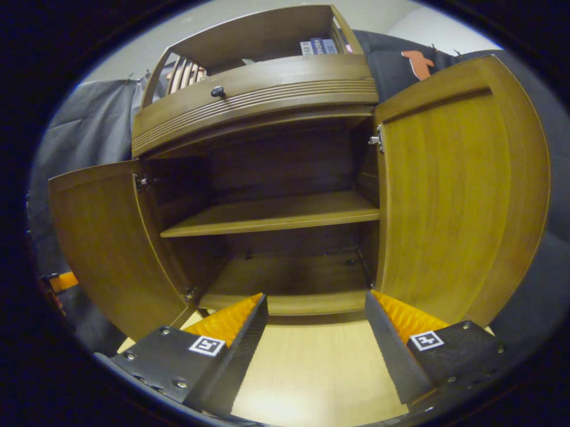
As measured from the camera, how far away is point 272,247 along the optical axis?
0.784 metres

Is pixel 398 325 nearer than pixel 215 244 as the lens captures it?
Yes

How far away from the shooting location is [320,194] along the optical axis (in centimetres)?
56.0

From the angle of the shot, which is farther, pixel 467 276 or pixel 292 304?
pixel 292 304

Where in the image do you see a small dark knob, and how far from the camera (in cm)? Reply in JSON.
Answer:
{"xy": [218, 91], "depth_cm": 26.3}

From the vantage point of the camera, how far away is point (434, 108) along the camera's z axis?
117mm

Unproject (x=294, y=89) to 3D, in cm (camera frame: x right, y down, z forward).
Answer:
(0.6, -24.1, 26.0)

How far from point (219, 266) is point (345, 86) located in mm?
766

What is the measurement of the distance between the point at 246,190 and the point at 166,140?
1.219 feet

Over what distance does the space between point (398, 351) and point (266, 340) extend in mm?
554

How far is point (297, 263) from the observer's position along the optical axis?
0.711 metres

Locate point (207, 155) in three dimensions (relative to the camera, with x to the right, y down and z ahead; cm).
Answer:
(-29.0, -23.8, 63.1)

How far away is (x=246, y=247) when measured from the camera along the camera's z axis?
802mm

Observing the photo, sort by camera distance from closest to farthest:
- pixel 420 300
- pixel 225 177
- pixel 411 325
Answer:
pixel 411 325 → pixel 420 300 → pixel 225 177

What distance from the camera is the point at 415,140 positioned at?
174 mm

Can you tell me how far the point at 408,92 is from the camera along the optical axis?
14.4 cm

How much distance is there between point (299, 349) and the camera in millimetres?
412

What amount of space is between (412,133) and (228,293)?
0.670 m
